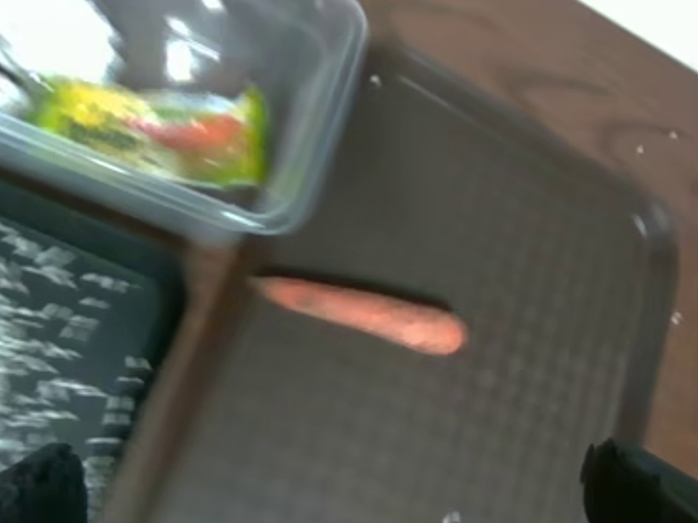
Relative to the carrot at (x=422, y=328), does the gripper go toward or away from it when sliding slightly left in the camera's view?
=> Away from.
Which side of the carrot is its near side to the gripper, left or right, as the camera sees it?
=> Left.
